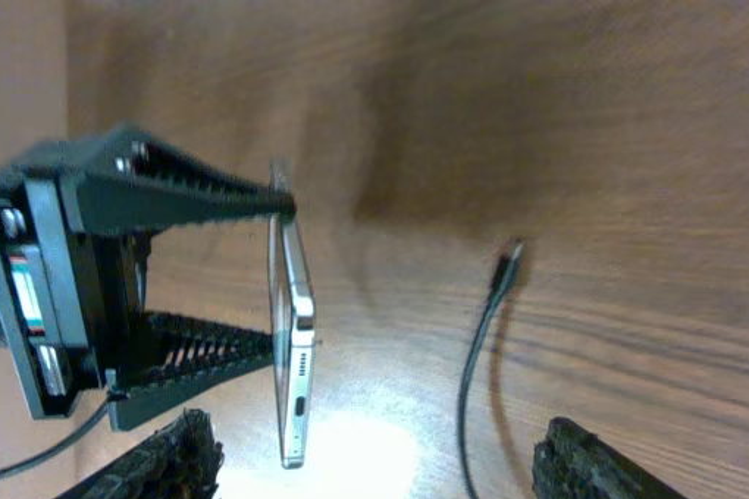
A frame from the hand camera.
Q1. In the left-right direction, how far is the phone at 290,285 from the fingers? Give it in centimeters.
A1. Left: 3.0 centimeters

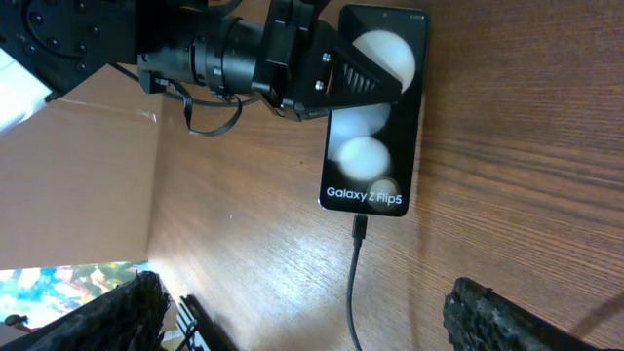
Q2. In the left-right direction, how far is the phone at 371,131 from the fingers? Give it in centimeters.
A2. Right: 4.8 centimeters

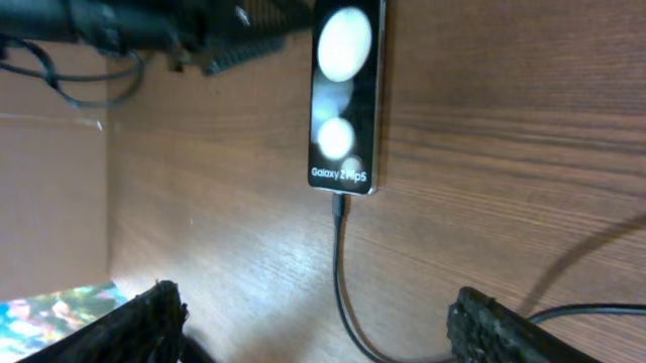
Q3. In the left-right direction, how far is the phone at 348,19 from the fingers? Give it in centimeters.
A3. Right: 2.1 centimeters

